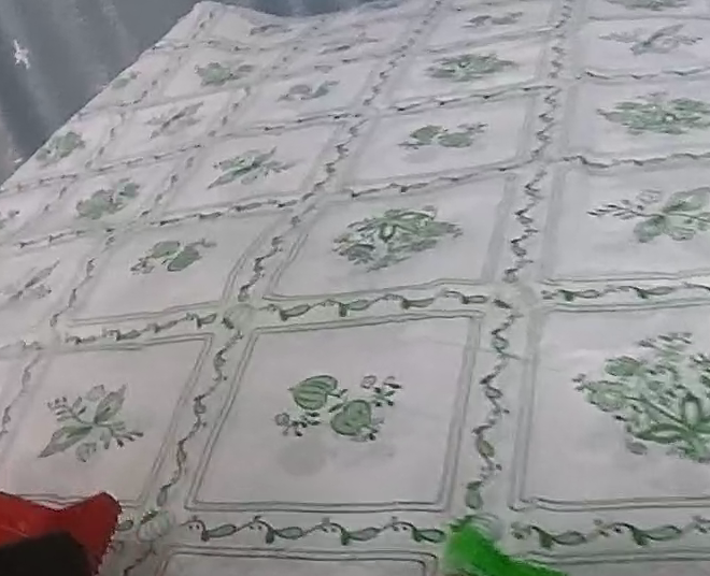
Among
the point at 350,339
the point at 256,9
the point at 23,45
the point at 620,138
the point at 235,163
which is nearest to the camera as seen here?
the point at 350,339

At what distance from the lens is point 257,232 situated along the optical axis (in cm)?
35.0

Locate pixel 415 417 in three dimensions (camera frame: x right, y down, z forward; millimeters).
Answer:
(18, 38, 232)

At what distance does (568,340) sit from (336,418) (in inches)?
2.91

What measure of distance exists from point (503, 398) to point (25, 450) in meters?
0.18

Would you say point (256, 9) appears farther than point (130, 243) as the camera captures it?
Yes

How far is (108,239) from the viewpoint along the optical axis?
0.40 m

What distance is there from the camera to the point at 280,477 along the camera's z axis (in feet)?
0.76

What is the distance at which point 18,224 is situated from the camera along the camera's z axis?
1.570 feet

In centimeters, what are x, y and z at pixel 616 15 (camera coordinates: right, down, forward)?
(15.0, -16.8, 44.6)

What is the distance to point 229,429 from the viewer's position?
25.5 centimetres

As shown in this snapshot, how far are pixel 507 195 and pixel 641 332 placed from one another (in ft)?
0.33

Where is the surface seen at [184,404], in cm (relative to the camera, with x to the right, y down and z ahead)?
(-6.0, 3.9, 27.4)

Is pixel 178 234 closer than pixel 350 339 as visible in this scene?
No

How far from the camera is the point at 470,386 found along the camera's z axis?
0.767ft

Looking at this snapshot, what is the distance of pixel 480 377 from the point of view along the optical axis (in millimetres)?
235

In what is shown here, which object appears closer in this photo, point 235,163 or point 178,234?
point 178,234

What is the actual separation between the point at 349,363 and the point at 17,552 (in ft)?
0.42

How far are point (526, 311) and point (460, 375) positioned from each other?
32 mm

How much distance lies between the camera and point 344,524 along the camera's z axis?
208 millimetres

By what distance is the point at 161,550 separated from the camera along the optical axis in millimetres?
224

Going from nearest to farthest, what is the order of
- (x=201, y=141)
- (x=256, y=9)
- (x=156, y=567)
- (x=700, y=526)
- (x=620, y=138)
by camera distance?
(x=700, y=526)
(x=156, y=567)
(x=620, y=138)
(x=201, y=141)
(x=256, y=9)

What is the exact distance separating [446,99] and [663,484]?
0.27 m
